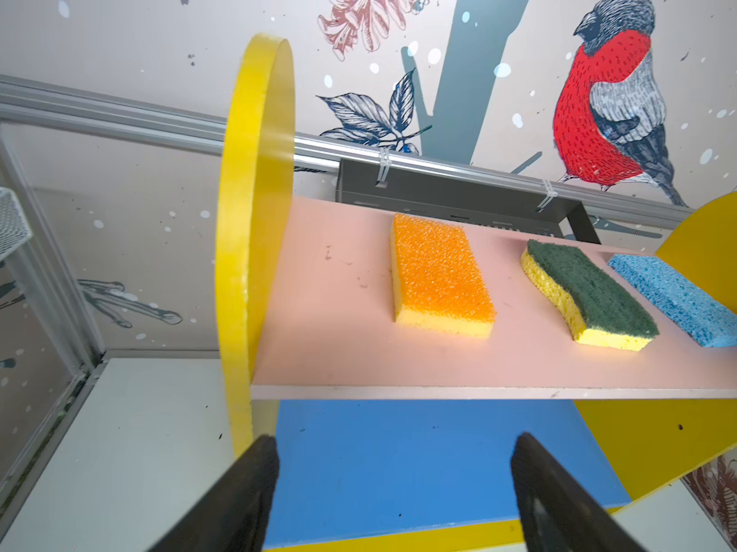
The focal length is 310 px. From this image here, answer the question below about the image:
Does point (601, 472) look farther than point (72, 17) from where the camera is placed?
Yes

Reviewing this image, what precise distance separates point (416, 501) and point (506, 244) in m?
0.304

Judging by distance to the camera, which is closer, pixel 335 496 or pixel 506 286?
pixel 506 286

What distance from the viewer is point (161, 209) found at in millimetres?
491

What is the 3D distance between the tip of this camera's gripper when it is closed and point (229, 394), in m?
0.105

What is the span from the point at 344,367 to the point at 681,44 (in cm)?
64.6

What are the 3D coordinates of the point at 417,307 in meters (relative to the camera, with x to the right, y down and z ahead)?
(0.033, 0.019, 0.204)

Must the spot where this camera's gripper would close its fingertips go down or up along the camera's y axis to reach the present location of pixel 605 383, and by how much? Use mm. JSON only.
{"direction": "down", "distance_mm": 22}

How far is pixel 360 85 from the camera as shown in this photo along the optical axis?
421 millimetres

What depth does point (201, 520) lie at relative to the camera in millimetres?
67

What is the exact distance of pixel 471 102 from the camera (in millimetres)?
447

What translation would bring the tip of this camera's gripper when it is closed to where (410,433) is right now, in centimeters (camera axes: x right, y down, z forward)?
(5.3, 15.7, 34.1)

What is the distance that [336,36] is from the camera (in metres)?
0.386

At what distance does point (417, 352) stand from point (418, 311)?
25 mm

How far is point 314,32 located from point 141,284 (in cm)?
47.1

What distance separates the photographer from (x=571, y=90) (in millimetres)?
446

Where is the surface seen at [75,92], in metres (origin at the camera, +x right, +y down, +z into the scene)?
(-0.330, -0.195, 0.376)

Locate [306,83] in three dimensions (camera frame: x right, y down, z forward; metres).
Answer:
(-0.080, -0.237, 0.412)

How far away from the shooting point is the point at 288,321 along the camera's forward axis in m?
0.199

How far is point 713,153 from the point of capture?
0.516 meters

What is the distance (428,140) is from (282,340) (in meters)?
0.397

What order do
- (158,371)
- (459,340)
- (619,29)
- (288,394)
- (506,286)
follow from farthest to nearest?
(158,371) → (619,29) → (506,286) → (459,340) → (288,394)

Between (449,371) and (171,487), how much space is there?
49.2 centimetres

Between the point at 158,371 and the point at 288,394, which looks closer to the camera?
the point at 288,394

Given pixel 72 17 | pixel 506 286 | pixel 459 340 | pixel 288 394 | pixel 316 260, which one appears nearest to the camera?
pixel 288 394

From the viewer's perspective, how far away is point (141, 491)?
1.532 ft

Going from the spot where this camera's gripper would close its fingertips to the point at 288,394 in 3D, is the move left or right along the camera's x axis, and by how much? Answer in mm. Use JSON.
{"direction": "left", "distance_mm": 49}
